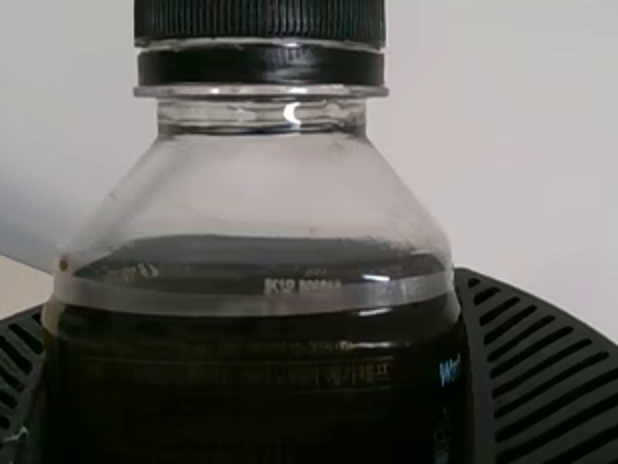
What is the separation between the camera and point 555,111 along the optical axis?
25.72 inches

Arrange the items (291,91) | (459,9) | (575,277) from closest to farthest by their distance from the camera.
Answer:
(291,91)
(459,9)
(575,277)

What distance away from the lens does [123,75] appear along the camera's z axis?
1.945 feet

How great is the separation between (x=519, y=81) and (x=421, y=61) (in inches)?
3.45

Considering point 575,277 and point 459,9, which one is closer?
point 459,9

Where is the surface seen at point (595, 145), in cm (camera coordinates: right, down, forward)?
(25.2, -7.6, 68.4)

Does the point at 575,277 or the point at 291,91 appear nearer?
the point at 291,91

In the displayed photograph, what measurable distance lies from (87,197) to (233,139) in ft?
2.041

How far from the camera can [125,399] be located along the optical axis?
0.094m

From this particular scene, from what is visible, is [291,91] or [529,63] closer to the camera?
[291,91]

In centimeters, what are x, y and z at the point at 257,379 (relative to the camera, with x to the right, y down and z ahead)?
(-0.6, 1.7, 9.1)

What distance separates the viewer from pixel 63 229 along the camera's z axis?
0.728 m

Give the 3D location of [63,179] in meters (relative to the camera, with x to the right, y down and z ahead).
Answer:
(-0.211, -0.045, 0.677)

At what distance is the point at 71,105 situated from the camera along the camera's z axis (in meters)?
0.609

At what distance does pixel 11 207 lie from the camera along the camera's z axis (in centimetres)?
68.5

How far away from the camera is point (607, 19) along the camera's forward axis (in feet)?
1.935

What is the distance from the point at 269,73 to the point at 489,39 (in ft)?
1.736

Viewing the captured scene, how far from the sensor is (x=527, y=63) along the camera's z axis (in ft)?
2.019

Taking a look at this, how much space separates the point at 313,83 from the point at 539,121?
593 millimetres

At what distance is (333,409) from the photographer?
92 millimetres

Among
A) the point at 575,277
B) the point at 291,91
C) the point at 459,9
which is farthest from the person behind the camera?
the point at 575,277
